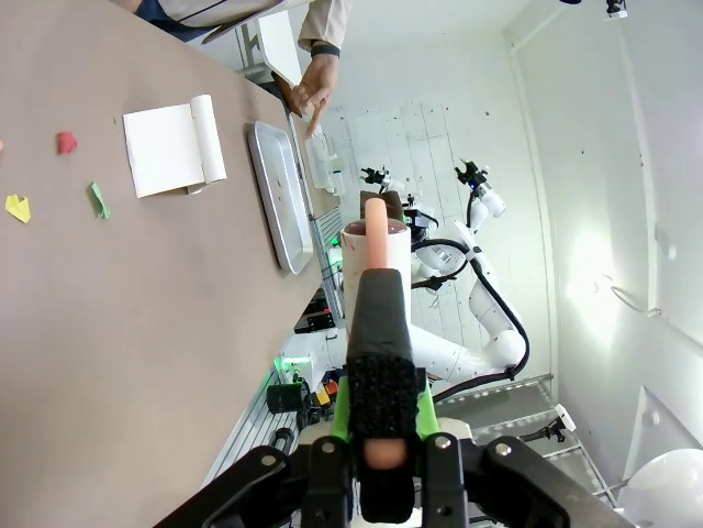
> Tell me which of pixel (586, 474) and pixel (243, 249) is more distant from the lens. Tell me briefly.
Pixel (586, 474).
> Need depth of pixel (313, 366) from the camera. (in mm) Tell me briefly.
Roughly 1138 mm from the viewpoint.
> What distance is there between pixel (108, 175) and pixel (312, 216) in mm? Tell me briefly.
My estimate is 1843 mm.
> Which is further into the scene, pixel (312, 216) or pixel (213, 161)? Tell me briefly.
Pixel (312, 216), I'd say.
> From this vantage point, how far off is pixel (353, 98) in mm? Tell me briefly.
It's 3738 mm away.
